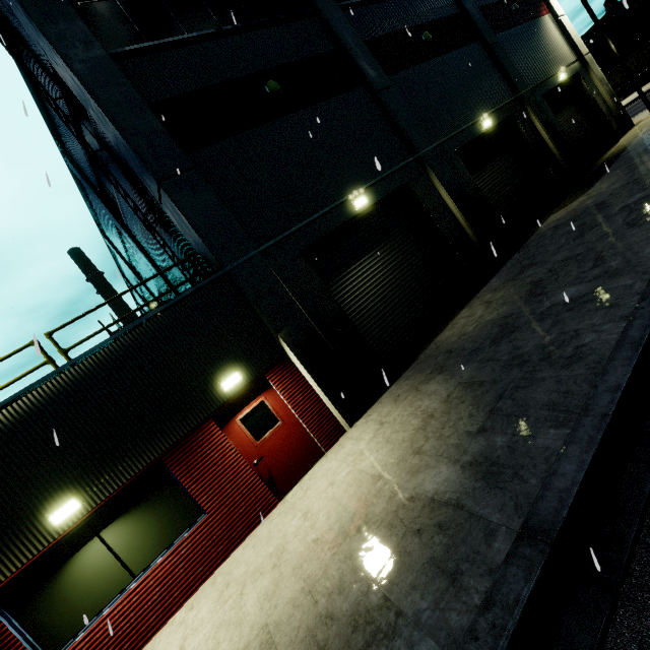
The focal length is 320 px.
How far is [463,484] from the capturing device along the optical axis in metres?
4.21

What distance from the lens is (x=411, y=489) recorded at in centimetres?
478

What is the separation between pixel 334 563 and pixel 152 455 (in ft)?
13.7

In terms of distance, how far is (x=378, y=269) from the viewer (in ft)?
33.3

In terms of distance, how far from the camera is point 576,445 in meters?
3.62

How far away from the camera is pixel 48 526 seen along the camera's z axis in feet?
18.8

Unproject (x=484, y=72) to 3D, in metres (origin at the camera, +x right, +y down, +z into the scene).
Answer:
(7.00, -11.05, 14.23)

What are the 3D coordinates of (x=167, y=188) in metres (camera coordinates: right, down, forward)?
(-3.67, -3.18, 7.55)

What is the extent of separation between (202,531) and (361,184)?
393 inches

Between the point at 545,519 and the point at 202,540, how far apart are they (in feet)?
20.5

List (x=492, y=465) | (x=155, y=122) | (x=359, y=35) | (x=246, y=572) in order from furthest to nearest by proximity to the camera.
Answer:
1. (x=359, y=35)
2. (x=155, y=122)
3. (x=246, y=572)
4. (x=492, y=465)

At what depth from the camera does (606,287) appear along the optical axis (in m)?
6.02

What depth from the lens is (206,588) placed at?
19.9 ft

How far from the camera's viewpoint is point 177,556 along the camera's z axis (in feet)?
20.8

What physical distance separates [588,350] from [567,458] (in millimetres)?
2129

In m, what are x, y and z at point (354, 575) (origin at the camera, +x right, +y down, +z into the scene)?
(0.38, 3.16, 4.10)

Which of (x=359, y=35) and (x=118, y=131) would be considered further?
(x=359, y=35)

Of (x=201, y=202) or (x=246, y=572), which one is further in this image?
(x=201, y=202)

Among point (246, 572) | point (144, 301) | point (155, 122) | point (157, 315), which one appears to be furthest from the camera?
point (144, 301)

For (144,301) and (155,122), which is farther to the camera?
(144,301)

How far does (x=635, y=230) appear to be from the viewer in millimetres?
7293

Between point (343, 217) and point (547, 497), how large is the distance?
8178mm

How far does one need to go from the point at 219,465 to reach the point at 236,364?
7.20 ft
